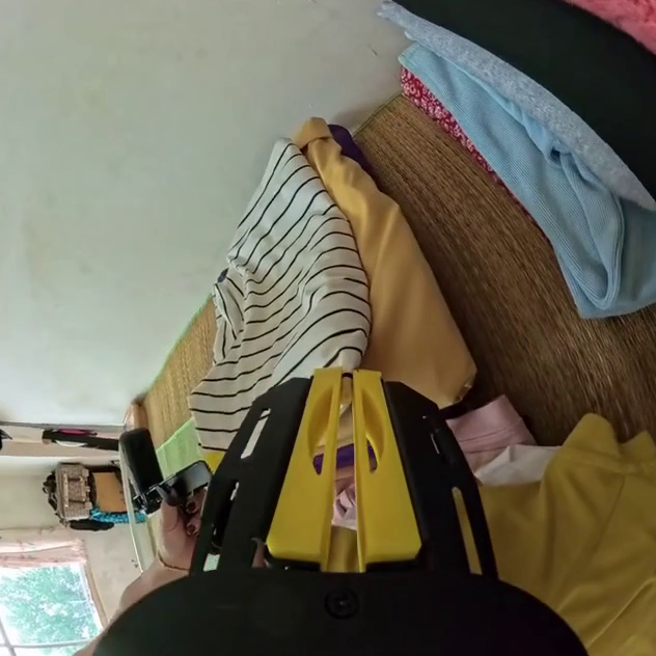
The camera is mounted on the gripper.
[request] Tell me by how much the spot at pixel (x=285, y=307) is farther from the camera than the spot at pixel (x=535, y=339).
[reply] 12.6 cm.
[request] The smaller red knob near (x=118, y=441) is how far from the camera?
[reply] Not in the image.
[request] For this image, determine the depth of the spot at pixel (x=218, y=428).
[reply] 39.8 cm.
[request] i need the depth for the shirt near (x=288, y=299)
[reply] 41.5 cm.
